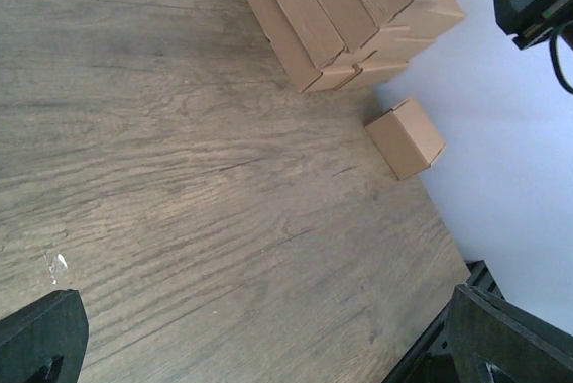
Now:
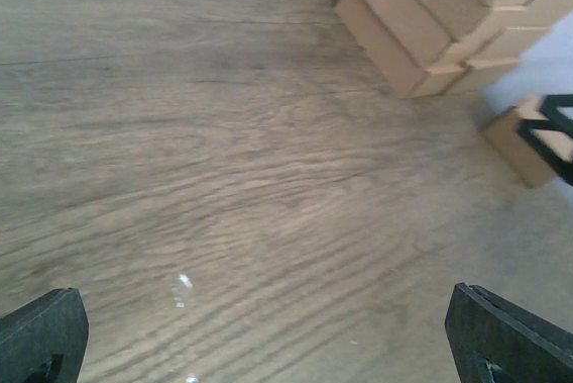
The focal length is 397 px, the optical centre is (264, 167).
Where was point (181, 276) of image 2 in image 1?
[58, 256]
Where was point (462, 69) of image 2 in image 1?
[355, 70]
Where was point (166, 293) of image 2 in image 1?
[42, 271]
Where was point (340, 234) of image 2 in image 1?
[217, 219]
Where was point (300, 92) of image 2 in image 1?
[197, 81]
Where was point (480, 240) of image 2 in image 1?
[345, 224]
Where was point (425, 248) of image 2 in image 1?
[293, 231]
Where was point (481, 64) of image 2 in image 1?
[373, 66]
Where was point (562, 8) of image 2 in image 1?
[441, 26]
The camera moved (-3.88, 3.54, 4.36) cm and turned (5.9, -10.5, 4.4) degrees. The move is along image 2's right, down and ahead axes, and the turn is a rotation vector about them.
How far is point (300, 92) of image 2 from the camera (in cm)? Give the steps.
In image 1: (197, 81)
Lens distortion: small
Corrected for the turn = (197, 81) rotated by (-5.9, 10.5, -4.4) degrees = (266, 126)
Shift in x = 266 - 300 = -34 px
Pixels from centre = 266 - 264 = 2 px
Depth = (focal length * move right - pixels from centre * move ahead) / shift = (397 * (-3.88) - 2 * 4.36) / (-34) = (-1540.36 - 8.72) / (-34) = -1549.08 / (-34) = 45.6 cm
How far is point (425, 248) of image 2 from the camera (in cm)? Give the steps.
In image 1: (293, 231)
Lens distortion: small
Corrected for the turn = (293, 231) rotated by (-5.9, 10.5, -4.4) degrees = (376, 271)
Shift in x = 376 - 425 = -49 px
Pixels from centre = 376 - 264 = 112 px
Depth = (focal length * move right - pixels from centre * move ahead) / shift = (397 * (-3.88) - 112 * 4.36) / (-49) = (-1540.36 - 488.32) / (-49) = -2028.68 / (-49) = 41.4 cm
